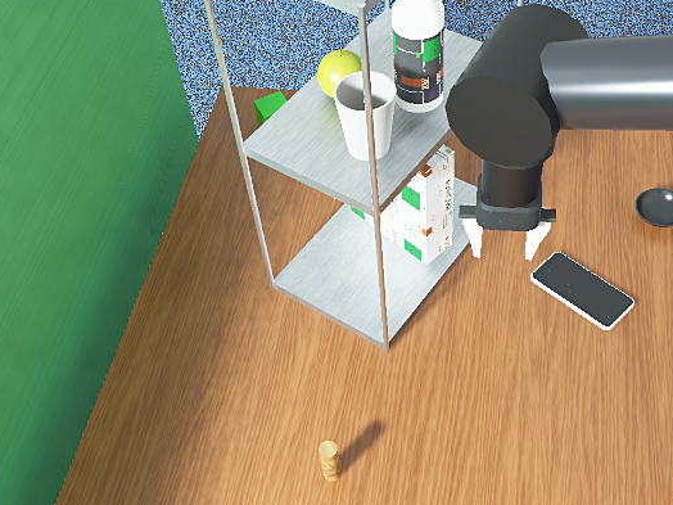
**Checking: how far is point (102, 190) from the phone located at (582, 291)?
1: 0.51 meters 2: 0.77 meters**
2

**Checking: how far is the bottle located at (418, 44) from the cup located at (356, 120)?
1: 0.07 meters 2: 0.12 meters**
2

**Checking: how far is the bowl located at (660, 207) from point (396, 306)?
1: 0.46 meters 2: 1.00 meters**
1

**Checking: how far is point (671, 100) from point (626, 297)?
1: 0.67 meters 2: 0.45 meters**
1

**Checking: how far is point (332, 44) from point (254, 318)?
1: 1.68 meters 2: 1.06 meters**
1

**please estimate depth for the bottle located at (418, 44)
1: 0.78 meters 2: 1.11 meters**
2

